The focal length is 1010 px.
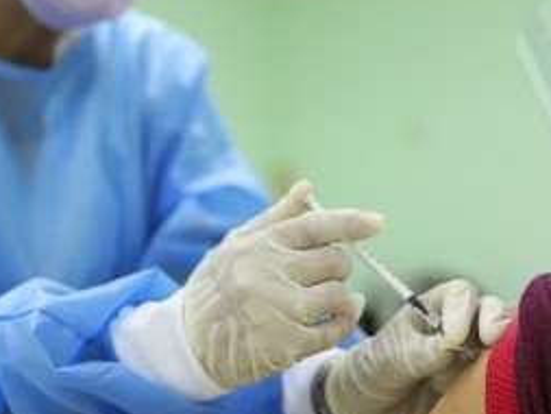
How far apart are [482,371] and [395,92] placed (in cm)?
213

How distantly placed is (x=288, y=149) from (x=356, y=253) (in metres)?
2.09

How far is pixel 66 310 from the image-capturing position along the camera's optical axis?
0.94 meters

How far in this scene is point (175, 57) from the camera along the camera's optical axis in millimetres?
1494

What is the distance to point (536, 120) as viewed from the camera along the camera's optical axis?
2577 mm

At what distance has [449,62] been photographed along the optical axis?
2.76 m

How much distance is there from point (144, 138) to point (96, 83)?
0.10 meters

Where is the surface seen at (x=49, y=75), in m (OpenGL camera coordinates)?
(-0.30, 0.18, -1.34)

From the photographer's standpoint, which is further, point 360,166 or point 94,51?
point 360,166

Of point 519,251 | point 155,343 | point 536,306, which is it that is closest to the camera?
point 536,306

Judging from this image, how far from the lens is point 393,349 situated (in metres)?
1.04

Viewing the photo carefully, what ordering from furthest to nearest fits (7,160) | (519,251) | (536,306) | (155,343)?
(519,251)
(7,160)
(155,343)
(536,306)

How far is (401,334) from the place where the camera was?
103 centimetres

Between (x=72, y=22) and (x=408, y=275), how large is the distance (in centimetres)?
165

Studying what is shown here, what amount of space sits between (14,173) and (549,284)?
0.71 m

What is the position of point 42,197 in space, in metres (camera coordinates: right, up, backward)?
(-0.29, 0.01, -1.26)

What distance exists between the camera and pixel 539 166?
2535mm

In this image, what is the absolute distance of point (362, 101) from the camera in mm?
2946

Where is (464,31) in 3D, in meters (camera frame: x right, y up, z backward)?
(0.51, 0.47, -2.74)

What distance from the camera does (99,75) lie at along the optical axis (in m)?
1.40

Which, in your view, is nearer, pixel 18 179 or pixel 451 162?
pixel 18 179

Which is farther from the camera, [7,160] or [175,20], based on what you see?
[175,20]

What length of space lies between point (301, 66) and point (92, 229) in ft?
6.17
